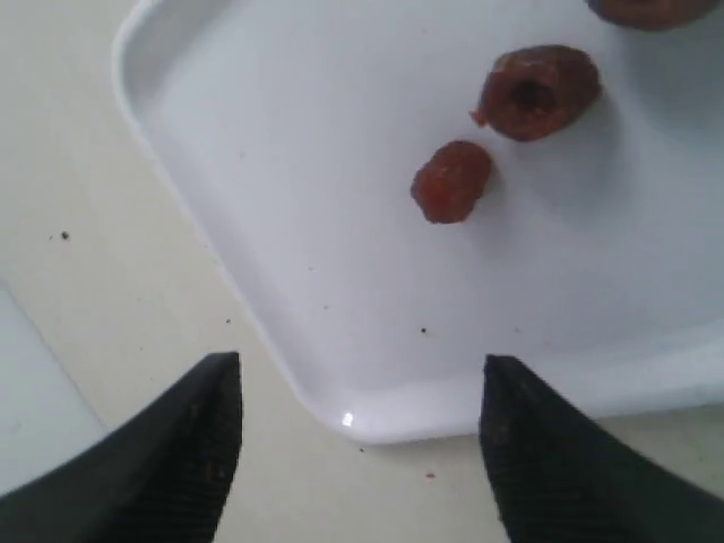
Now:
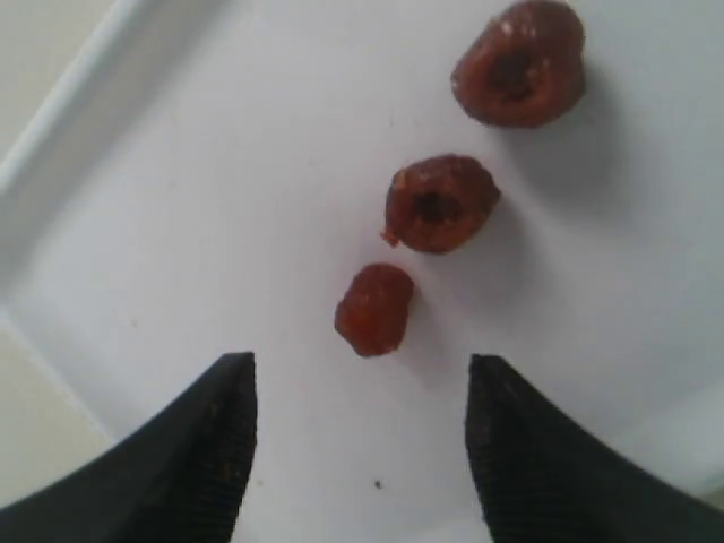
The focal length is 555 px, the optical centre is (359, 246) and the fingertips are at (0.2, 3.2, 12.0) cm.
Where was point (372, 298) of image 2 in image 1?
[449, 172]
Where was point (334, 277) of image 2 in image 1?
[420, 148]
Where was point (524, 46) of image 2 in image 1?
out of view
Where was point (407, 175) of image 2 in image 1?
[510, 60]
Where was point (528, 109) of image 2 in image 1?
[655, 11]
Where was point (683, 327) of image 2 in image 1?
out of view
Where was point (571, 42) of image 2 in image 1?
out of view
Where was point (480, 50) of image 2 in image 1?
out of view
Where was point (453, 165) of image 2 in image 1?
[559, 57]
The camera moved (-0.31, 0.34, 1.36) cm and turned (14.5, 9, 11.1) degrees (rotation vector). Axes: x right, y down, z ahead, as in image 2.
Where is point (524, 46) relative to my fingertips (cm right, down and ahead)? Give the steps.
Match in image 1: out of view, so can't triangulate
Depth ≈ 11.3 cm
Right of the camera = (x - centre x) × depth / focal length = (524 - 359) × 11.3 / 555 = 3.4 cm
Down from the camera = (y - centre y) × depth / focal length = (46 - 246) × 11.3 / 555 = -4.1 cm
Offset = (right, down, depth) - fingertips = (3.4, -4.1, 11.3) - (0.2, 3.2, 12.0) = (3.2, -7.3, -0.7) cm
Between the fingers? no
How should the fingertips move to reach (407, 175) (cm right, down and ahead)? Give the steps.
Match in image 1: (510, 60)
Lens distortion: small, but the parallax is too slight for a reliable depth
Depth ≈ 13.2 cm
Right of the camera = (x - centre x) × depth / focal length = (407 - 359) × 13.2 / 555 = 1.1 cm
Down from the camera = (y - centre y) × depth / focal length = (175 - 246) × 13.2 / 555 = -1.7 cm
Offset = (right, down, depth) - fingertips = (1.1, -1.7, 13.2) - (0.2, 3.2, 12.0) = (0.9, -4.9, 1.2) cm
Between the fingers? no
